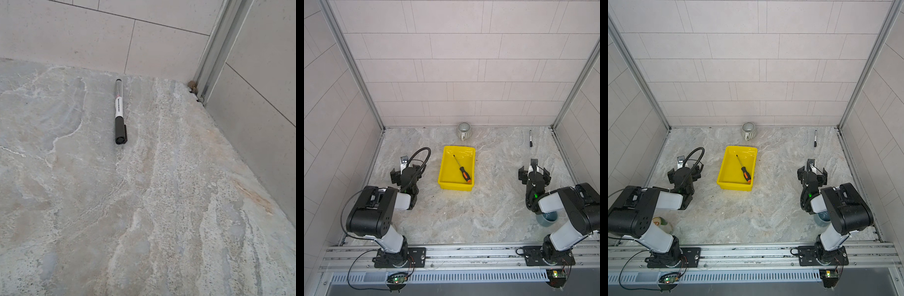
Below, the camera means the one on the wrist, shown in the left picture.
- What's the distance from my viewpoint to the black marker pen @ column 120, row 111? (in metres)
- 0.334 metres.
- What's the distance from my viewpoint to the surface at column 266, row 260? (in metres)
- 0.231 metres.
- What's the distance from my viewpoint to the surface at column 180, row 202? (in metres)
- 0.254 metres.
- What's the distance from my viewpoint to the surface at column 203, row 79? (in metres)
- 0.490 metres.
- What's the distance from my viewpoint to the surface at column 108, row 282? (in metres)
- 0.176 metres.
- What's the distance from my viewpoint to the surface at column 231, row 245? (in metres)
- 0.231 metres.
